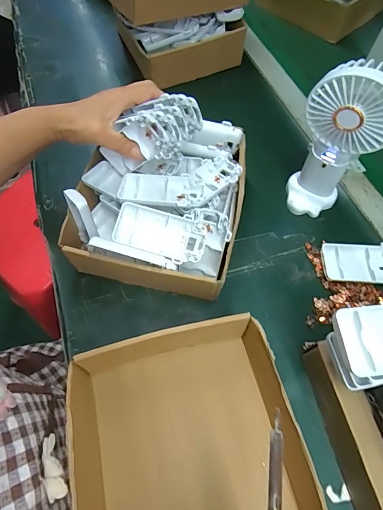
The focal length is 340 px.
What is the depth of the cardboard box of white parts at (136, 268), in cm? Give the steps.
Opposite edges: (64, 218), (240, 217)
Actual size ~ 21.5 cm
Size in the image = sqrt((240 - 64)**2 + (218 - 217)**2) = 176 px
Distance from the camera = focal length * actual size / size in the image = 340 * 21.5 / 176 = 41.5 cm
